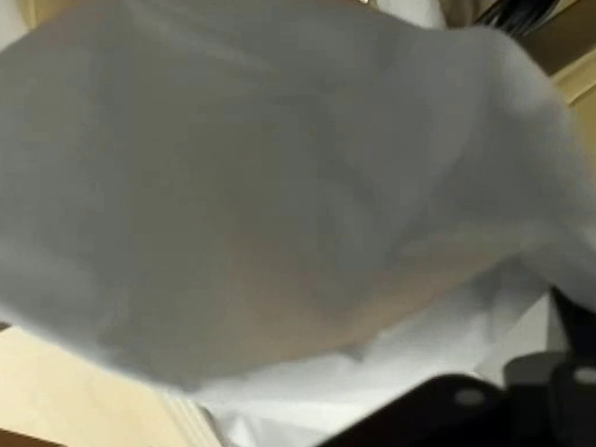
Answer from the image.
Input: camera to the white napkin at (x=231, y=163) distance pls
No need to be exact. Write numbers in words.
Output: Eighteen centimetres.
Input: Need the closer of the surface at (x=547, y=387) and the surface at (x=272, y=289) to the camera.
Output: The surface at (x=547, y=387).
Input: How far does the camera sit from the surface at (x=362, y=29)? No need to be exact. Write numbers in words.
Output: Nineteen centimetres.
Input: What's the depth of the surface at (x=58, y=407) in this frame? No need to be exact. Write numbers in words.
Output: Thirty-one centimetres.
